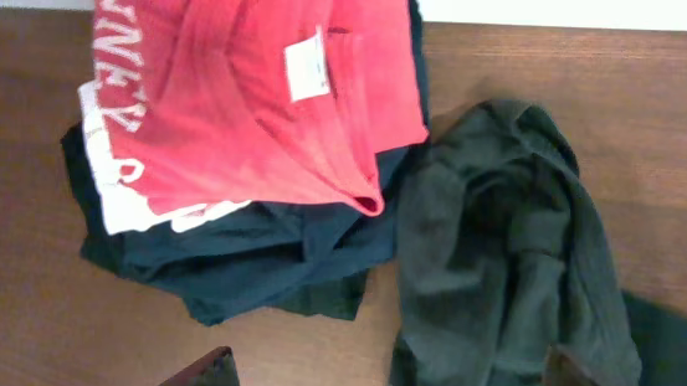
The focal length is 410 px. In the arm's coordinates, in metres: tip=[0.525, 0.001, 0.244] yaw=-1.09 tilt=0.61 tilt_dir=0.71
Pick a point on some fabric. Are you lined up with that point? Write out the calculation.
Fabric: at (291, 253)
Where the gripper would land, going straight down: (436, 306)
Offset right in the picture ≈ -0.103 m
Offset up in the picture ≈ 0.038 m
Picture right, in the arm's axes = (cos(yaw), sin(yaw)) = (cos(-1.09), sin(-1.09)) = (0.462, -0.887)
Picture up, in the arm's axes = (-sin(yaw), cos(yaw)) = (0.887, 0.462)
Move = offset right × picture right + offset up × picture up = -0.103 × (0.462, -0.887) + 0.038 × (0.887, 0.462) = (-0.014, 0.109) m
New position = tip + move = (0.525, 0.001) + (-0.014, 0.109) = (0.511, 0.110) m
Distance to move = √((-0.014)² + 0.109²) = 0.110 m
Lined up (within 0.02 m)? 0.110 ≥ 0.02, so no
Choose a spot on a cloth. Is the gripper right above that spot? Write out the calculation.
Cloth: at (509, 289)
Where the gripper would land, going straight down: (436, 306)
Offset right in the picture ≈ 0.057 m
Offset up in the picture ≈ 0.014 m
Picture right, in the arm's axes = (cos(yaw), sin(yaw)) = (cos(-1.09), sin(-1.09)) = (0.462, -0.887)
Picture up, in the arm's axes = (-sin(yaw), cos(yaw)) = (0.887, 0.462)
Move = offset right × picture right + offset up × picture up = 0.057 × (0.462, -0.887) + 0.014 × (0.887, 0.462) = (0.039, -0.044) m
New position = tip + move = (0.525, 0.001) + (0.039, -0.044) = (0.564, -0.043) m
Distance to move = √(0.039² + (-0.044)²) = 0.059 m
Lined up (within 0.02 m)? 0.059 ≥ 0.02, so no
